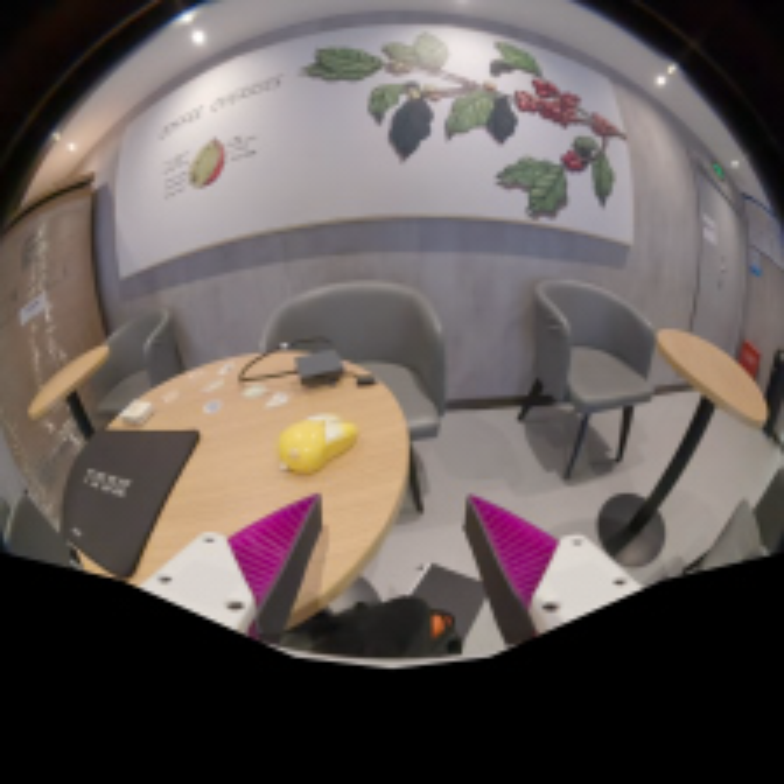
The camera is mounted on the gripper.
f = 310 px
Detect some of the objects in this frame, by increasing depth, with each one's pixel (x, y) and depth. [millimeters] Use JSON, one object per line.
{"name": "small wooden table", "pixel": [232, 477], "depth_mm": 307}
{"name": "yellow pear-shaped object", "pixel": [306, 446], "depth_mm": 315}
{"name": "small white box", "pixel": [138, 414], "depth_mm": 384}
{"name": "gray armchair", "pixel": [390, 330], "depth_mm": 1212}
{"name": "gray armchair", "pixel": [593, 351], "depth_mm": 1363}

